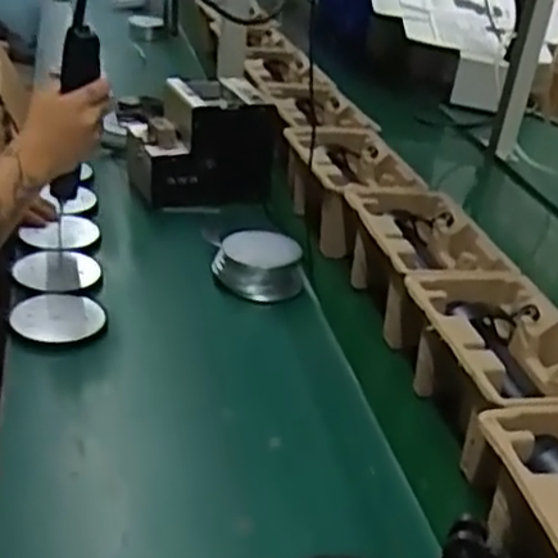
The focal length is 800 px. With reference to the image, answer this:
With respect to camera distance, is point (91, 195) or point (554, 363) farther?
point (91, 195)

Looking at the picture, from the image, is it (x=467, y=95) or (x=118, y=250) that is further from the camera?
(x=467, y=95)

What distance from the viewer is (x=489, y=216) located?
63.39 inches

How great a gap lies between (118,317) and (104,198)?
305 millimetres

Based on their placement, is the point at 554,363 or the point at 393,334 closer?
the point at 554,363

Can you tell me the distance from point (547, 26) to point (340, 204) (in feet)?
2.406

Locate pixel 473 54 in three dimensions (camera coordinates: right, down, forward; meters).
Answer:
(0.420, -0.481, 1.748)

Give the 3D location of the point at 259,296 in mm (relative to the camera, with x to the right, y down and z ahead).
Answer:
(-22, 22, 949)

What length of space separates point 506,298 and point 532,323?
58 millimetres

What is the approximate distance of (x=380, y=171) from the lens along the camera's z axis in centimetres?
112.0

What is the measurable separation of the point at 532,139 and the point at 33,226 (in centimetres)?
97.2

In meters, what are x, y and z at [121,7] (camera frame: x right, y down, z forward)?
(-0.392, -0.677, 2.100)

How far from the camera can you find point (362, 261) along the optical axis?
3.269 ft

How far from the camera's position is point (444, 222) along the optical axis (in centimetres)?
98.0

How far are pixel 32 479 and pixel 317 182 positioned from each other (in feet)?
1.693

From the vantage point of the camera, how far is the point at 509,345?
0.794m

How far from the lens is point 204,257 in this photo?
3.382 ft

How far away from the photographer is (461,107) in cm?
177.3

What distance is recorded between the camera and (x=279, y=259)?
0.948 metres

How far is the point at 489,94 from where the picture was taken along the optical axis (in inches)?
69.40

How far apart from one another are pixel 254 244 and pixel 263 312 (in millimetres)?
83

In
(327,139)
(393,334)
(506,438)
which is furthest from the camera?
(327,139)

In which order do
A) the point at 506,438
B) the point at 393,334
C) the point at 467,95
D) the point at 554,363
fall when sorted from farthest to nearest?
the point at 467,95 → the point at 393,334 → the point at 554,363 → the point at 506,438
